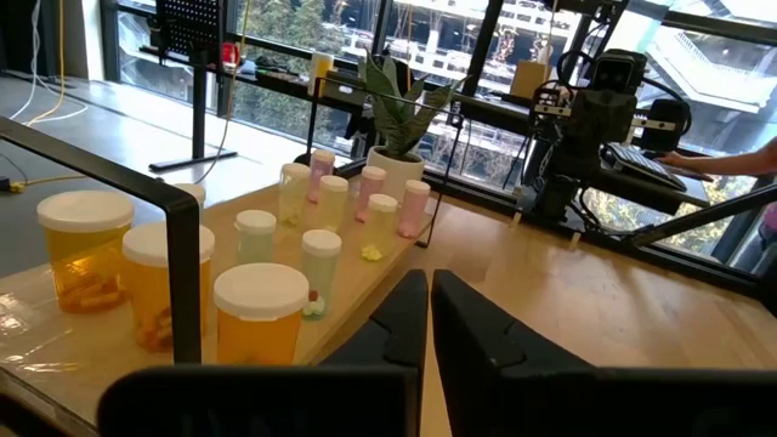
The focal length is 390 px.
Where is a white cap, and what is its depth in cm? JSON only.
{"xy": [85, 211], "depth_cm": 21.9}
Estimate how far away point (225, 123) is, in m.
3.54
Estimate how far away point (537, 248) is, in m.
0.60
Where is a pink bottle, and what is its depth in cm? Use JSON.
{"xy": [417, 188], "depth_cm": 42.0}
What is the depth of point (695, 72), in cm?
159.9
